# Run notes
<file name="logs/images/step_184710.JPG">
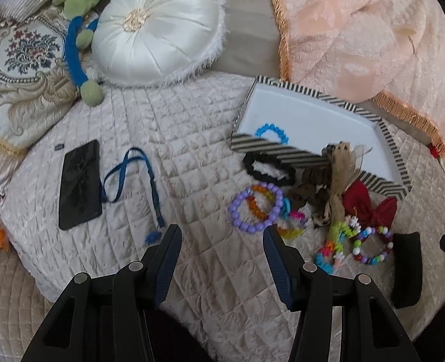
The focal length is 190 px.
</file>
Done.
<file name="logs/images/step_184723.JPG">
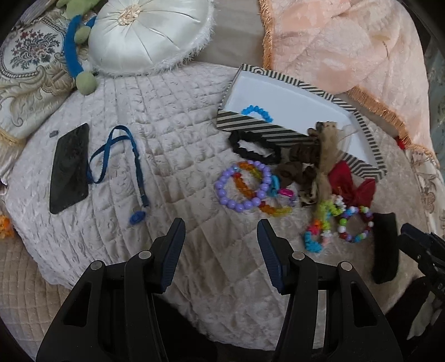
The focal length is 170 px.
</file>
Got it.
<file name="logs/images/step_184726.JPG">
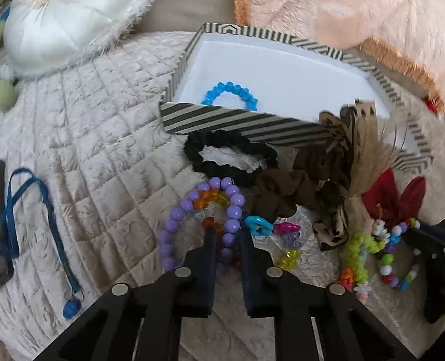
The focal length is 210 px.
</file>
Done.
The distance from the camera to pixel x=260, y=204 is 0.124 m.
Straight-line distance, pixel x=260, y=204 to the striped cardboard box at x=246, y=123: 0.071 m.
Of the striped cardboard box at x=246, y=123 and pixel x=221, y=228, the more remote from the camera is the striped cardboard box at x=246, y=123.
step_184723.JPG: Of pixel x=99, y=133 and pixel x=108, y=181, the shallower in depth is pixel x=108, y=181.
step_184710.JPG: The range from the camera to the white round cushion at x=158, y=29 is 0.334 m.
